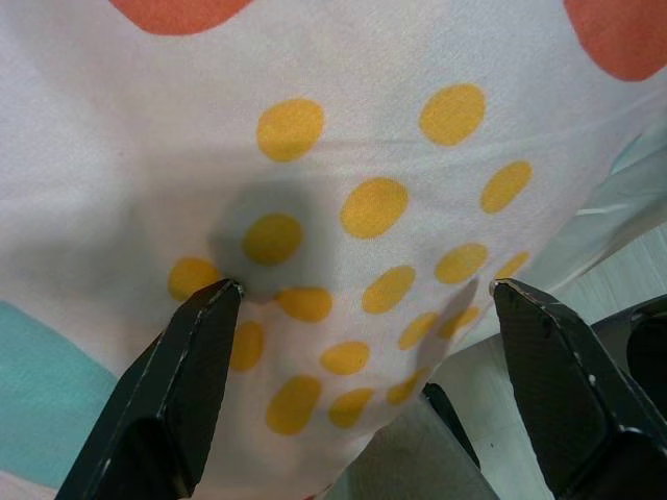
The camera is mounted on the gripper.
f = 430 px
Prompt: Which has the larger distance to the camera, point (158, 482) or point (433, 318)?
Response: point (433, 318)

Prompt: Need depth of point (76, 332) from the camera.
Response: 3.9 inches

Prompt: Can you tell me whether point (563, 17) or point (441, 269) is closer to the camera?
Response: point (563, 17)

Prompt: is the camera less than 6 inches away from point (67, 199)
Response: yes

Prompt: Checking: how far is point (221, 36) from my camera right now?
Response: 3.0 inches

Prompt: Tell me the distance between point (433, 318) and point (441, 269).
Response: 0.7 inches

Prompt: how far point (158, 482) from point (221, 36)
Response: 3.1 inches

